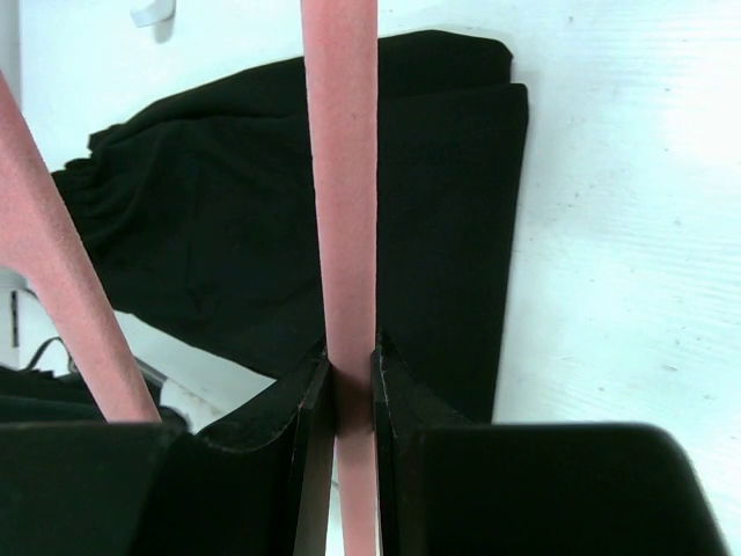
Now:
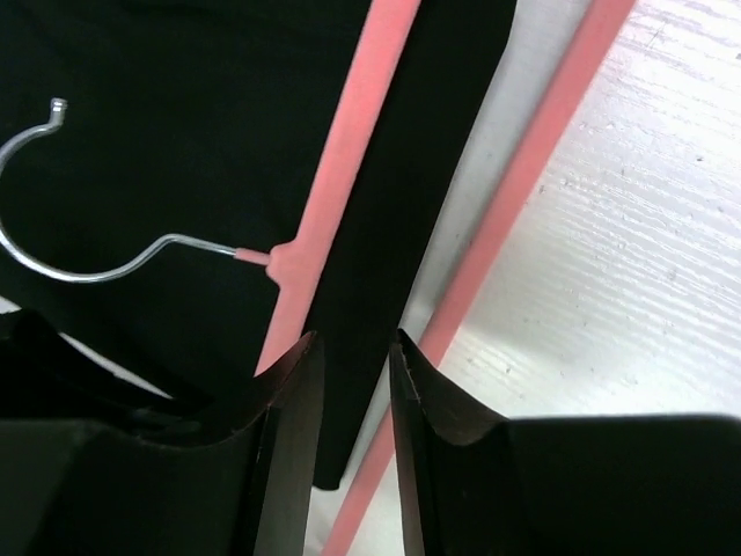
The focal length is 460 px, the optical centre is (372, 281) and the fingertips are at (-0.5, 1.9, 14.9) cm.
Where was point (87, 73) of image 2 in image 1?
[284, 210]
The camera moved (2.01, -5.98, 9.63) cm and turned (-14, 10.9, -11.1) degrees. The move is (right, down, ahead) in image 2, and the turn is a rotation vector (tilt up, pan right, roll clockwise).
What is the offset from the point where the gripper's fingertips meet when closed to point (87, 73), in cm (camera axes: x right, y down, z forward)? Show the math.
Match in image 1: (284, 210)
Lens distortion: small
With the camera's turn undone = (284, 210) rotated by (14, -10.9, 11.1) degrees = (207, 53)
Parallax in x = 207 - 87 = 120 px
Pixels from centre = 207 - 372 = -165 px
Depth = (focal length * move right - pixels from centre * move ahead) / parallax = (460 * 2.01 - (-165) * 9.63) / 120 = (924.6 - (-1588.95)) / 120 = 2513.55 / 120 = 20.9 cm
Right of the camera: about -13.2 cm
Down from the camera: about -9.7 cm
Offset = (right, down, depth) - fingertips = (-13.2, -9.7, 20.9) - (-0.5, 1.9, 14.9) = (-12.7, -11.6, 6.0) cm
If I closed now, would that point be between the fingertips? no
